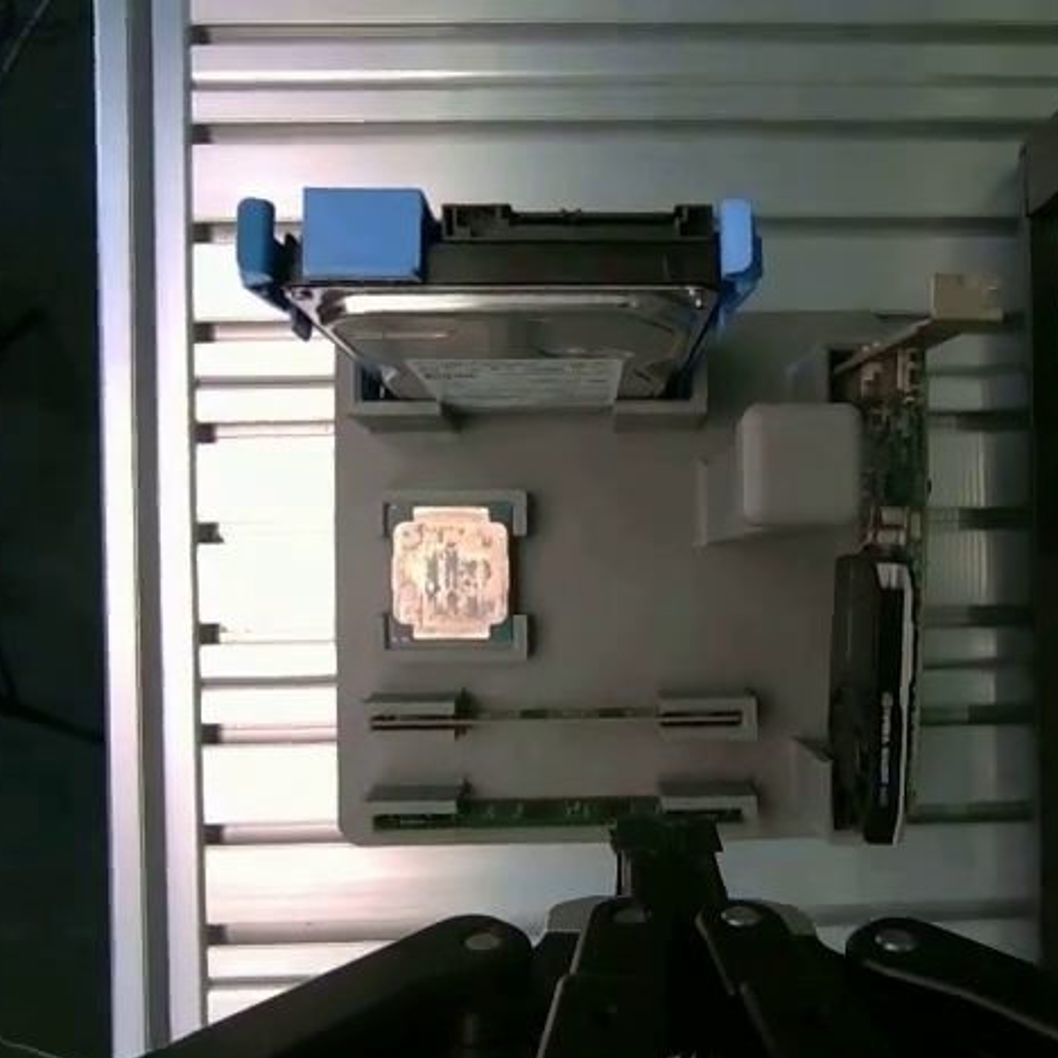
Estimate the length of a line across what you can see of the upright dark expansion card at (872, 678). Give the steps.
Actual span ≈ 9.1 cm
Opposite edges: (865, 837), (878, 550)
Span in the image = √((878 - 865)² + (837 - 550)²) = 287 px
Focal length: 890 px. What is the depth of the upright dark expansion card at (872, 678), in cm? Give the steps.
Depth = focal length · actual span / span in the image = 890 · 9.1 / 287 = 28.2 cm
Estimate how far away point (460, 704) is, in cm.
34.0
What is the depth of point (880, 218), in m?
0.36
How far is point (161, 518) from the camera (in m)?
0.35
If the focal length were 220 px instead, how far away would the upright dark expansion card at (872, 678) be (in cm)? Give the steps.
Depth = focal length · actual span / span in the image = 220 · 9.1 / 287 = 7.0 cm
